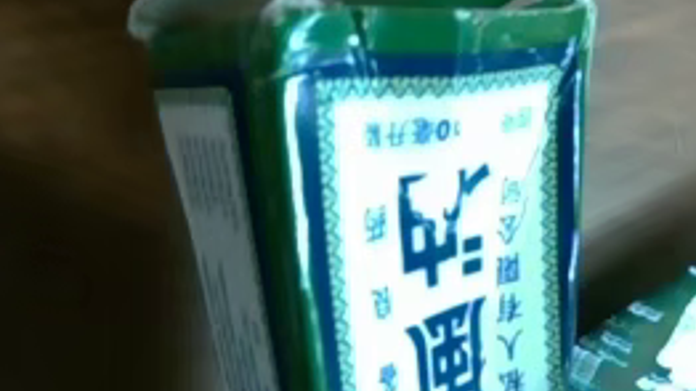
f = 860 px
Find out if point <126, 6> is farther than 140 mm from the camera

No.

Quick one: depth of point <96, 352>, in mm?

95 mm or so.

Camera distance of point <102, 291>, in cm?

Maybe 9.3 cm.

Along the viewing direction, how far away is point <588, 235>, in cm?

About 14.5 cm.

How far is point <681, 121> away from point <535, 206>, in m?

Estimated: 0.102 m.

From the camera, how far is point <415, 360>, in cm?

I'd estimate 6.1 cm.

